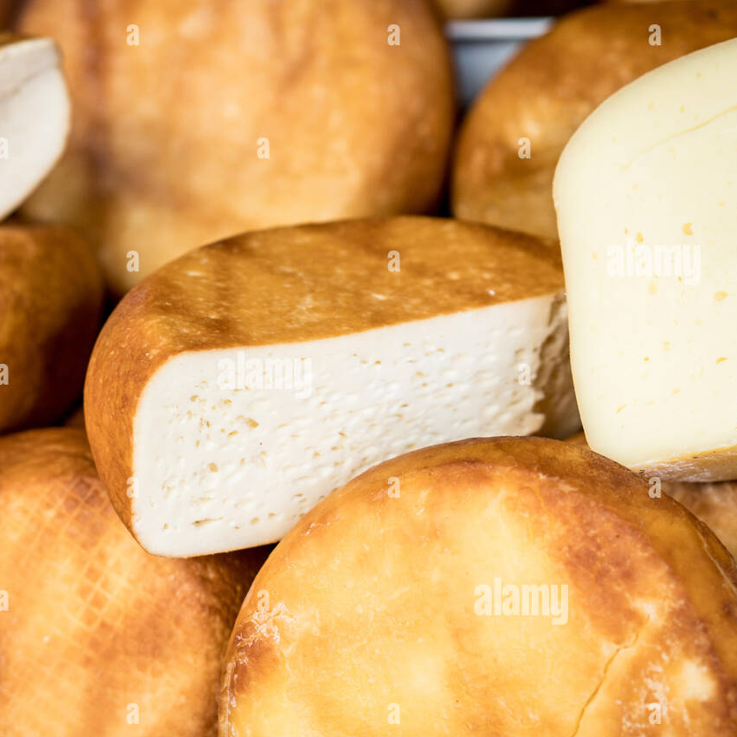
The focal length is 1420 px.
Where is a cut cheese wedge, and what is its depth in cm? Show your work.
Position in the image: (316, 370)
Edges: (91, 441), (559, 289)
Size in the image = √((559 − 91)² + (441 − 289)²) = 492 px
Physical size ≈ 16.5 cm
Distance = focal length × physical size ÷ size in the image = 1420 × 16.5 ÷ 492 = 47.6 cm
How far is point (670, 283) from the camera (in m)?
0.44
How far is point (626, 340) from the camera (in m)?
0.45
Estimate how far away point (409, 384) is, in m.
0.48
